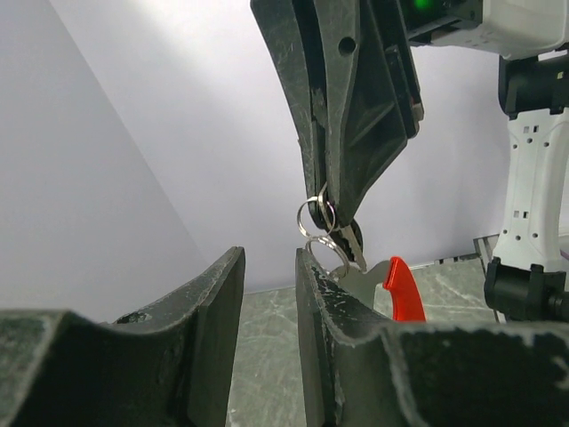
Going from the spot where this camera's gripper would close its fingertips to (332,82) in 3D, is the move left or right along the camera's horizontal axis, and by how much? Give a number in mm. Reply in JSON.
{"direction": "right", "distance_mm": 21}

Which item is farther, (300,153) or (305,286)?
(300,153)

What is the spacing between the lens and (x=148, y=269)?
86.5 centimetres

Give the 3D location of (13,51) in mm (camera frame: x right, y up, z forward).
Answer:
(-542, 331, 692)

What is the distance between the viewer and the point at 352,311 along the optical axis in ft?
0.266

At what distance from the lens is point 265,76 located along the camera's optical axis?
2.346ft

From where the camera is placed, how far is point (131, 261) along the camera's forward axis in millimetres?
827

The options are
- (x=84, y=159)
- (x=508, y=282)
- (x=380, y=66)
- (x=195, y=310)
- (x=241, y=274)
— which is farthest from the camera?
(x=84, y=159)

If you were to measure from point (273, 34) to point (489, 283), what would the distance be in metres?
0.429

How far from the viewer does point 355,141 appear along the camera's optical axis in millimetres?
166

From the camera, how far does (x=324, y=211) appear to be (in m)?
0.151

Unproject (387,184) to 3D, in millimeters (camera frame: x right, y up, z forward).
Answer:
(222, 67, 748)

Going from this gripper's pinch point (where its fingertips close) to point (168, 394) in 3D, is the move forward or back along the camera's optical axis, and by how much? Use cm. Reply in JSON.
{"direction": "back", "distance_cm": 8.9}

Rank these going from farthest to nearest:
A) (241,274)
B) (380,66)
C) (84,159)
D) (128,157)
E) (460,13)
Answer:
(128,157) > (84,159) > (460,13) > (380,66) > (241,274)

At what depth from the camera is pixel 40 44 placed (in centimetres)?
74.1

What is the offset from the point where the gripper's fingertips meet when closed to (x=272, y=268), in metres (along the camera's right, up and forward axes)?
(-0.032, -0.126, 0.819)

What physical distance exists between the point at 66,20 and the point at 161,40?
25.2 cm

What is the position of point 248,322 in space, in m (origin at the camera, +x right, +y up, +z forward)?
(-0.086, -0.259, 0.848)

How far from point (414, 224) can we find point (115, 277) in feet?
2.242

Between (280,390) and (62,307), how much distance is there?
45.1 centimetres

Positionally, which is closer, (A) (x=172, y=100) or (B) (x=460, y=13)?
(B) (x=460, y=13)

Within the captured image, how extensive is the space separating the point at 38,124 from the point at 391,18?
77.2 cm

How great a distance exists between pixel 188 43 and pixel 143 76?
5.84 inches

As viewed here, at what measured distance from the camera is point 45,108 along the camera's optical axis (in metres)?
0.723

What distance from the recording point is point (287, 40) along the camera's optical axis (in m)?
0.171

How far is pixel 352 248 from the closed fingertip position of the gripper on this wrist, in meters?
0.037

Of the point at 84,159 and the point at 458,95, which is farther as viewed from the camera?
the point at 84,159
